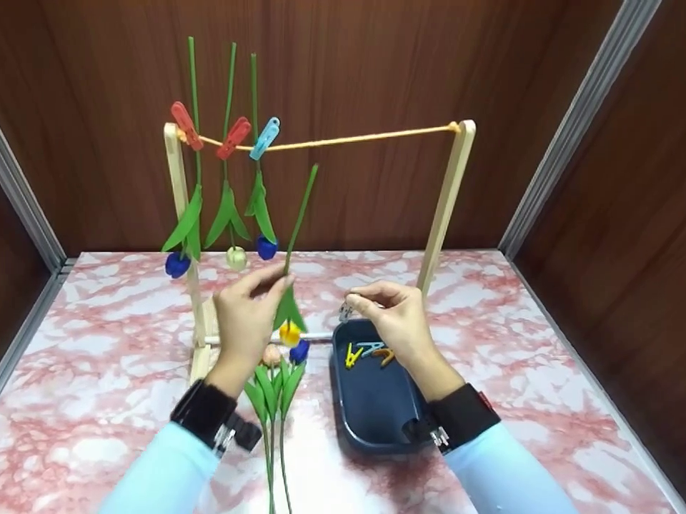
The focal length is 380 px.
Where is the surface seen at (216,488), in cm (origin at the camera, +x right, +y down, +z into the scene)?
(-19.4, 35.6, 55.6)

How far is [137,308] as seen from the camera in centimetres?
77.6

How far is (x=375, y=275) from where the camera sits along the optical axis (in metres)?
0.953

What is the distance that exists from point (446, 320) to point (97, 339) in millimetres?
740

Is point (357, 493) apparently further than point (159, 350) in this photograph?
No

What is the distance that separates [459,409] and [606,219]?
59.7cm

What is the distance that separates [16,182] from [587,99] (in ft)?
3.935

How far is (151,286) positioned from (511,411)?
0.787 metres

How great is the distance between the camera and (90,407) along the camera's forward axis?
0.610m

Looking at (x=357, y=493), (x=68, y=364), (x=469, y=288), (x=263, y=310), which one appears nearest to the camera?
(x=263, y=310)

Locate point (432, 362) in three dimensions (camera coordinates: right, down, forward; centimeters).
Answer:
(10.8, 12.9, 47.4)

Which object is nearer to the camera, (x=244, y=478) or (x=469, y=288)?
(x=244, y=478)

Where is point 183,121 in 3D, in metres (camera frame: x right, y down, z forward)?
(-0.187, -0.159, 0.423)

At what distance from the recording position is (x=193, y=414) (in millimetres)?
376

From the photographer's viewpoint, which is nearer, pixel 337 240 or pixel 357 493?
pixel 357 493

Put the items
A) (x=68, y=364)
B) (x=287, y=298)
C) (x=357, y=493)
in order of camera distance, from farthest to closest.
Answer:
1. (x=68, y=364)
2. (x=357, y=493)
3. (x=287, y=298)

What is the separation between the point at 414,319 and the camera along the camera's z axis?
0.498 meters

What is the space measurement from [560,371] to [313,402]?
49.9cm

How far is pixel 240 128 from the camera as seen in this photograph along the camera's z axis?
1.474ft

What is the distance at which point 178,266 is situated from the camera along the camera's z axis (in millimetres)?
521

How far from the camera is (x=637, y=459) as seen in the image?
684 millimetres

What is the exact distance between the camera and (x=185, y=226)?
0.493 metres

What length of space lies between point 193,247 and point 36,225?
1.826 feet
